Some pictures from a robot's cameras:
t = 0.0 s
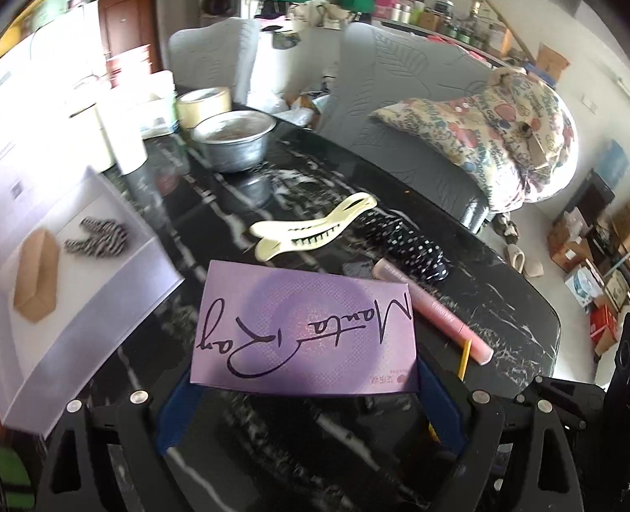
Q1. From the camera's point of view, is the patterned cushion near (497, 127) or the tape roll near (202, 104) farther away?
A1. the tape roll

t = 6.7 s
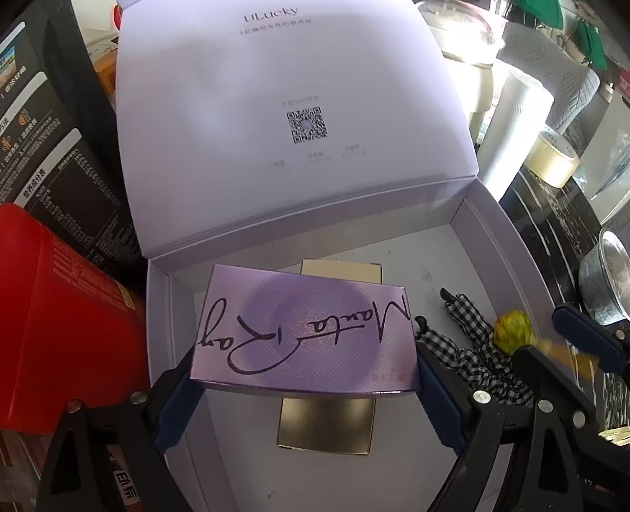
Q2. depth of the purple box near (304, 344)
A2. 8.9 cm

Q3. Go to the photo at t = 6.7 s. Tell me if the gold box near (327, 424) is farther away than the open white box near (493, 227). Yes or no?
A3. no

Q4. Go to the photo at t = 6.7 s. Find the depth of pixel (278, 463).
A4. 11.6 cm

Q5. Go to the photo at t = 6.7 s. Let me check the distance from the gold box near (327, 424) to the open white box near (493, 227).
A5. 15.5 cm

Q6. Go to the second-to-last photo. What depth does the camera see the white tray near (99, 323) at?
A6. 13.0 cm

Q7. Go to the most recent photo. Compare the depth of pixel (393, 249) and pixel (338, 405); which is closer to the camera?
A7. pixel (338, 405)

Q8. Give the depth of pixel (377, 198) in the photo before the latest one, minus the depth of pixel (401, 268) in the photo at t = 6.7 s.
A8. 10.9 cm

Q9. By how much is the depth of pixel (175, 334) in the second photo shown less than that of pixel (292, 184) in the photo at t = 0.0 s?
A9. 15.4 cm

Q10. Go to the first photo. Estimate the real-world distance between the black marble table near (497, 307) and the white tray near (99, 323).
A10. 34.9 cm

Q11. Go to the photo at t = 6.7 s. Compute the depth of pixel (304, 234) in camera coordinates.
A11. 15.3 cm

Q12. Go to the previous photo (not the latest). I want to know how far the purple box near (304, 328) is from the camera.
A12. 9.2 cm

